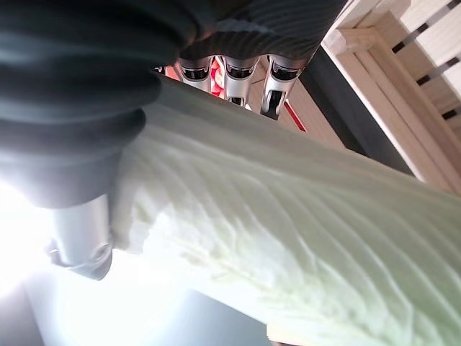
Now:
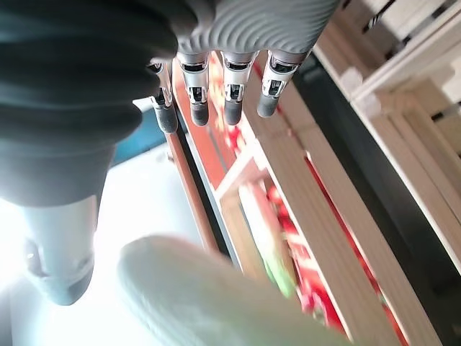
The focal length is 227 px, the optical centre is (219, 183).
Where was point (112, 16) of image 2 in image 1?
on the gripper
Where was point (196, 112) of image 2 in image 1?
moved
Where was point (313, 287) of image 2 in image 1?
hidden
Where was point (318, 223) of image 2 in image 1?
hidden
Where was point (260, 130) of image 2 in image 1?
hidden
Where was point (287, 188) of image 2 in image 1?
hidden
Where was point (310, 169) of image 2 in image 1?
[287, 112]
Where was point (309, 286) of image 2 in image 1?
hidden
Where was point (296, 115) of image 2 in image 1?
hidden
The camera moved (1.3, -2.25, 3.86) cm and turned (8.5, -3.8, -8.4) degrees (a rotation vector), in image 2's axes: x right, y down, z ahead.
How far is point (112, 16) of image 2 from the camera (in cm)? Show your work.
Match in image 1: it moves with the camera, so can't triangulate
Depth by eye: about 3.9 cm
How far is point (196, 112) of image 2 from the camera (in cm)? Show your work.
Match in image 1: it moved, so can't triangulate
Depth by eye: about 15.5 cm
